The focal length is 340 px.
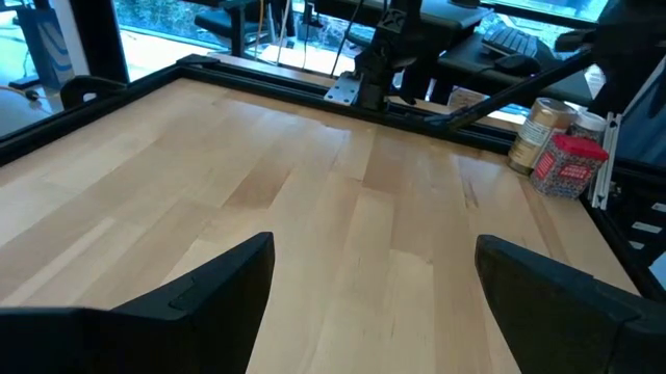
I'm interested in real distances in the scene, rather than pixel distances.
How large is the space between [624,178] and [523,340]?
26.49 inches

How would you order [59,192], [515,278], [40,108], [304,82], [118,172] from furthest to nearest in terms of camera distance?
[40,108]
[304,82]
[118,172]
[59,192]
[515,278]

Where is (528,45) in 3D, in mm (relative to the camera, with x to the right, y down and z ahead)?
(559, -424, 971)

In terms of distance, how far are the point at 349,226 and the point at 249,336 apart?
296mm

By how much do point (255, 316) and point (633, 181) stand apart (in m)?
0.72

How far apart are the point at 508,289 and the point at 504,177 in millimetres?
497

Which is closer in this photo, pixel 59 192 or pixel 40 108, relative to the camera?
pixel 59 192

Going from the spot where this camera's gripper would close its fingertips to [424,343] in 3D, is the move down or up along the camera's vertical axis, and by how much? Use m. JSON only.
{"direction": "down", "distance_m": 0.108}

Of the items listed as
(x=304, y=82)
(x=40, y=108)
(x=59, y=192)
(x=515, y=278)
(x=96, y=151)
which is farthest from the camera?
(x=40, y=108)

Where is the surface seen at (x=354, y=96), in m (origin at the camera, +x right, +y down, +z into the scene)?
(0.034, -0.178, 0.633)

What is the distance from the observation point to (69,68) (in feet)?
7.55

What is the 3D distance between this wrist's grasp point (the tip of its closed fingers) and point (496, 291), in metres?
0.04

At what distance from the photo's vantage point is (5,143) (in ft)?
1.22

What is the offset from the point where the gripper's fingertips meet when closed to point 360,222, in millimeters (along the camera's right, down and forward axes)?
(18, 18, 279)

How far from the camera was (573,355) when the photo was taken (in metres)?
0.07

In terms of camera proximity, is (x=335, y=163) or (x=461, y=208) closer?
(x=461, y=208)

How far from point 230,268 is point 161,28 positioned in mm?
3754

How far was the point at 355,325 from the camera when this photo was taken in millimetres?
282

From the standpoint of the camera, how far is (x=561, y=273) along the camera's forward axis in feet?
0.25

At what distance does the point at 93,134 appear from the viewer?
0.44 meters

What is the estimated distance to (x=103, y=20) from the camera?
3.643 feet

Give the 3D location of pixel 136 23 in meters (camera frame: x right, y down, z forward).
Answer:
(-1.875, -1.577, 3.139)

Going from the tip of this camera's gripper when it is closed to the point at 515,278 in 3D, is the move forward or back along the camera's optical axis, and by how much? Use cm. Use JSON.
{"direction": "back", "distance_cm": 2.5}

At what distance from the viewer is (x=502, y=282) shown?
0.295 ft

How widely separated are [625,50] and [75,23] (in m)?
1.41

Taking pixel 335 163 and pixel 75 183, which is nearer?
pixel 75 183

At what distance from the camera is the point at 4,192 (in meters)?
0.34
